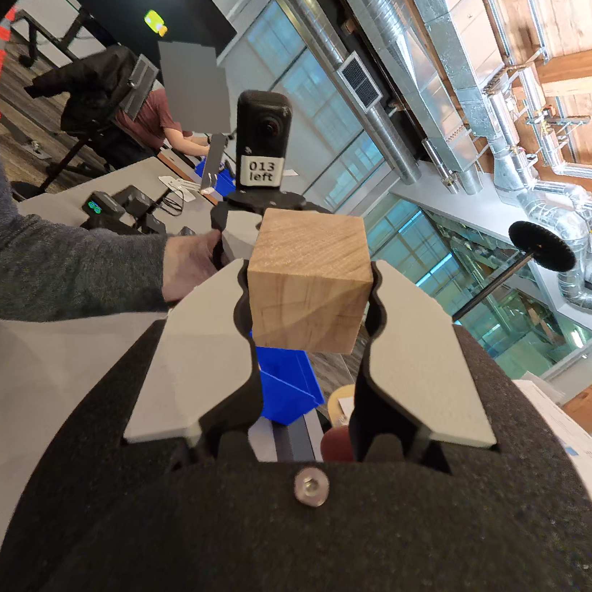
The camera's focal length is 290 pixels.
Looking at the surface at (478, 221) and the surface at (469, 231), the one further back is the surface at (469, 231).
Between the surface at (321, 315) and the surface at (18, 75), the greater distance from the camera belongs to the surface at (18, 75).
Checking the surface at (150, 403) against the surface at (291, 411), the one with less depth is the surface at (150, 403).
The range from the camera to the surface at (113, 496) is 54 mm.
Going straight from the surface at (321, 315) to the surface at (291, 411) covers 531 mm.
